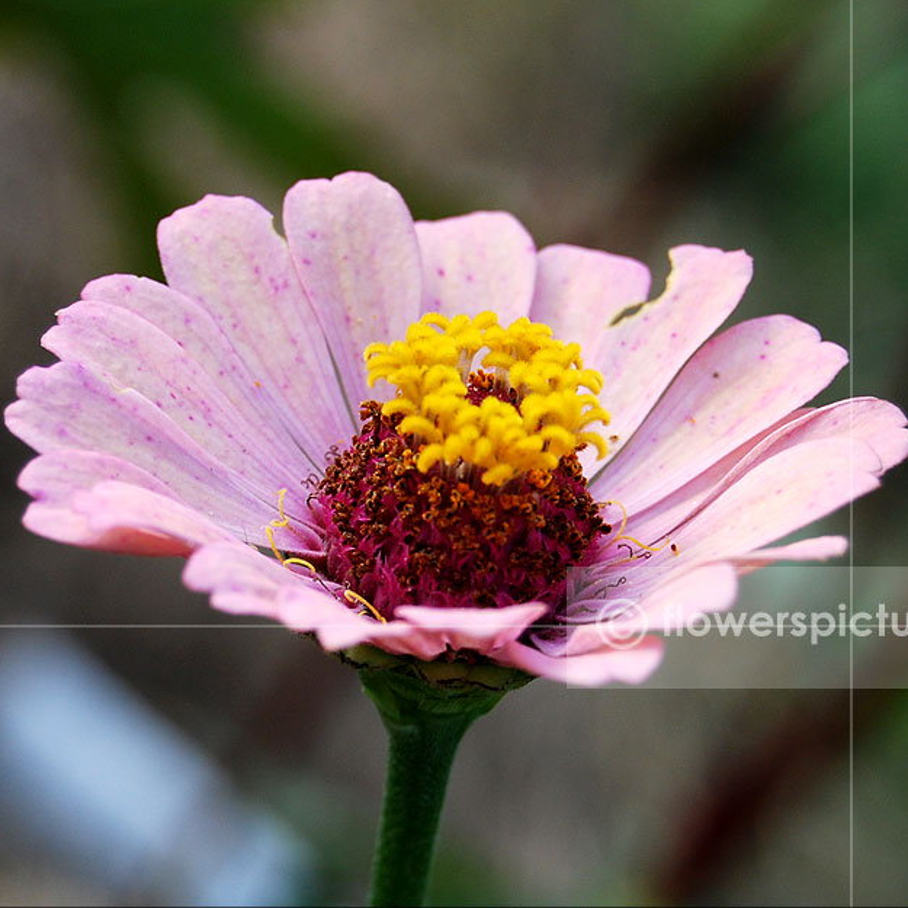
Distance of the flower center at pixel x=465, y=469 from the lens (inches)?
The camera is 5.8 inches from the flower center at pixel x=465, y=469.
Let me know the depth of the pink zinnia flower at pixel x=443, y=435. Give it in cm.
Its depth is about 14.6 centimetres.
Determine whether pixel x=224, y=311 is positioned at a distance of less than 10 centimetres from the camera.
Nope.
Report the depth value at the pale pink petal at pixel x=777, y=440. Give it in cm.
Estimated at 14.5 centimetres.
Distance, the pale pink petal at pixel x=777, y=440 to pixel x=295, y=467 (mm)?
38 millimetres or so.
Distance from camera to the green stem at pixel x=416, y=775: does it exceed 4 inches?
Yep.
